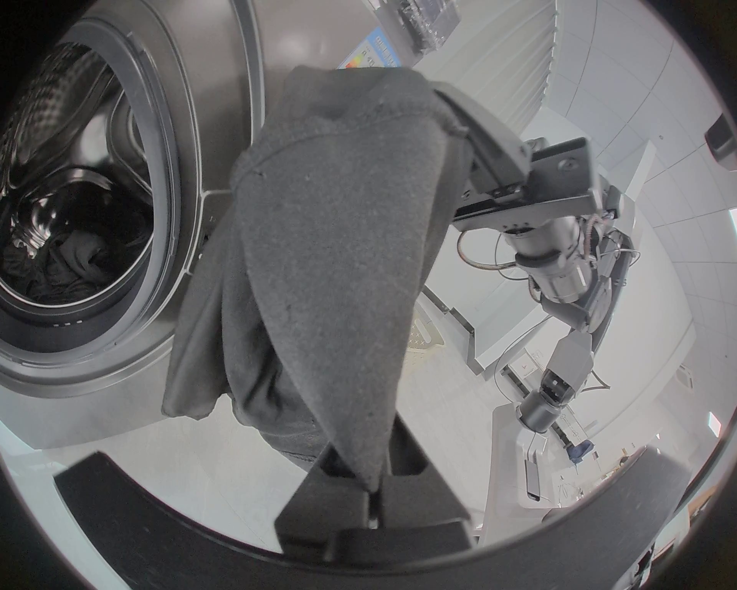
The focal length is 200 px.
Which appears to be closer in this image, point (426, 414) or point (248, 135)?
point (248, 135)

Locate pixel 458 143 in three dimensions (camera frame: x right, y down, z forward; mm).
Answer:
(41, -69, 72)

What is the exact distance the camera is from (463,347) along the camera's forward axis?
186.4cm

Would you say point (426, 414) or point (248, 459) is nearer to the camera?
point (248, 459)

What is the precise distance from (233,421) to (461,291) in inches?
93.51

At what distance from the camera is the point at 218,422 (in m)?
0.36

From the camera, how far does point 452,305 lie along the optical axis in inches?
91.52

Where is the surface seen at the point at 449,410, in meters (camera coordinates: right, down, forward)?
(0.445, 0.628, 0.946)

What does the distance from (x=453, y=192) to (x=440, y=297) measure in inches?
95.68

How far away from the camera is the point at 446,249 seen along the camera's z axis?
7.095 feet

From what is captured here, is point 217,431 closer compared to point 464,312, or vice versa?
point 217,431

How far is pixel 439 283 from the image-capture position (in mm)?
2311

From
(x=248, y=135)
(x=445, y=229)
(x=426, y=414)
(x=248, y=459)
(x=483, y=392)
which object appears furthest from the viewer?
(x=483, y=392)

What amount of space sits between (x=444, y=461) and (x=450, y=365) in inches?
31.93

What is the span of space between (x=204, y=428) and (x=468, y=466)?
40.84 inches

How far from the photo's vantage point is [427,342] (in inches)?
27.76

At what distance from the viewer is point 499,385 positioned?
1.66 m

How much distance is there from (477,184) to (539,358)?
8.577 feet

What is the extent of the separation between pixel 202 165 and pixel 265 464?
581 millimetres

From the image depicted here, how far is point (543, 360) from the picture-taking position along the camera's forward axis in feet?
5.67

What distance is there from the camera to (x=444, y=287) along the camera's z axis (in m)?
2.30

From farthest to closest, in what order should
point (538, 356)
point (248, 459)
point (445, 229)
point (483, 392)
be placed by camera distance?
point (538, 356), point (483, 392), point (248, 459), point (445, 229)

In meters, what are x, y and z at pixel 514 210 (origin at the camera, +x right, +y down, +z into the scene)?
(0.087, -0.050, 0.097)
